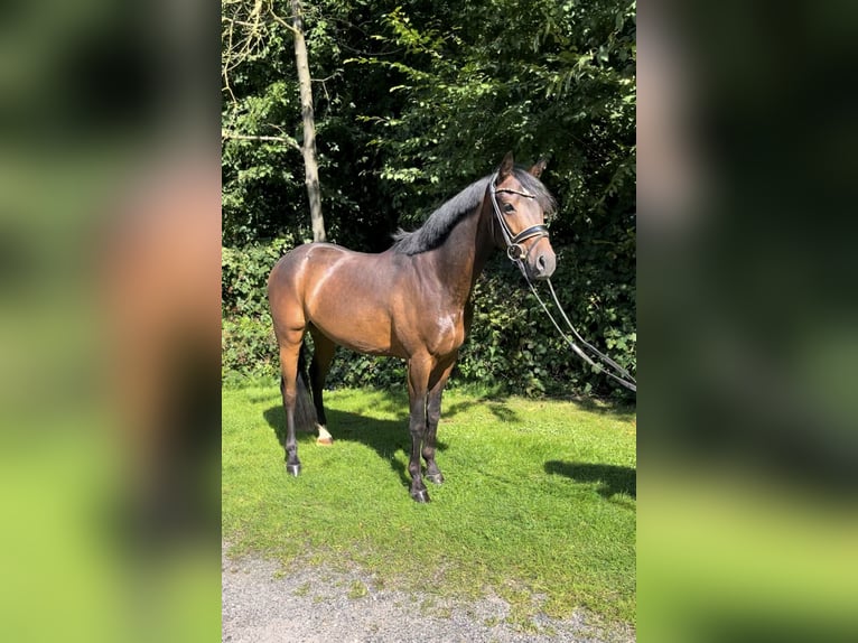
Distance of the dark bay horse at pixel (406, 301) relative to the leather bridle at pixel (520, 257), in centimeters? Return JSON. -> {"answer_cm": 85.6}
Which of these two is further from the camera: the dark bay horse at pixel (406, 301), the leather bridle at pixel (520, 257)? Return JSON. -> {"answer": "dark bay horse"}
